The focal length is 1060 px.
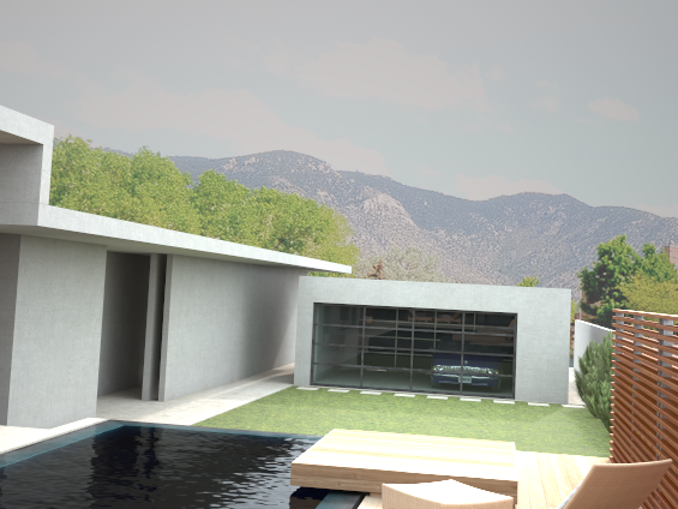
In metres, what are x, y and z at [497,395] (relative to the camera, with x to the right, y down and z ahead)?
(3.90, 3.46, 26.59)

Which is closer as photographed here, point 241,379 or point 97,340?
point 97,340

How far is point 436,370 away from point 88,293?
1180 centimetres

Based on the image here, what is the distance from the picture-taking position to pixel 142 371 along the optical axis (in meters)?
24.6

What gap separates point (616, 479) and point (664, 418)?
2.37 m

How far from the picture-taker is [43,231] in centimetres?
1324

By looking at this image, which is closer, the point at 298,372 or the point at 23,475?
the point at 23,475

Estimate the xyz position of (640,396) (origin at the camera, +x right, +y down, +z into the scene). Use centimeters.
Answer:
(281, 132, 1010)

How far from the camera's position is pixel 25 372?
15.1 meters

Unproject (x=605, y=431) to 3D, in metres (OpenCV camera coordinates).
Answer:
(5.11, 3.39, 20.80)

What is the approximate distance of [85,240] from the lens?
52.8 feet

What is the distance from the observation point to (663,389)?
876 centimetres

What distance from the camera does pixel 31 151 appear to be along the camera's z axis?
11.8 m

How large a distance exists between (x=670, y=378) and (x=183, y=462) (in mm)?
4841

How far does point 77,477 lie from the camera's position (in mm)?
9721

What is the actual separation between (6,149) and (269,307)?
19.4 metres

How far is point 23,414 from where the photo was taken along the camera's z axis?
15121 mm

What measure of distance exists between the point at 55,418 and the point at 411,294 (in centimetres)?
1236

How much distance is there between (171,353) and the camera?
71.7ft

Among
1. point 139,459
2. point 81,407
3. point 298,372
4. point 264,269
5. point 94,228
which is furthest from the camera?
point 264,269

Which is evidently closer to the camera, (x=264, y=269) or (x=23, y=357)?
(x=23, y=357)

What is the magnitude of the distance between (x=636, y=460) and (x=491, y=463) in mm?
1367

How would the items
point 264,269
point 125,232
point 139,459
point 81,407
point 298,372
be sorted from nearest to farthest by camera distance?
point 139,459
point 125,232
point 81,407
point 298,372
point 264,269
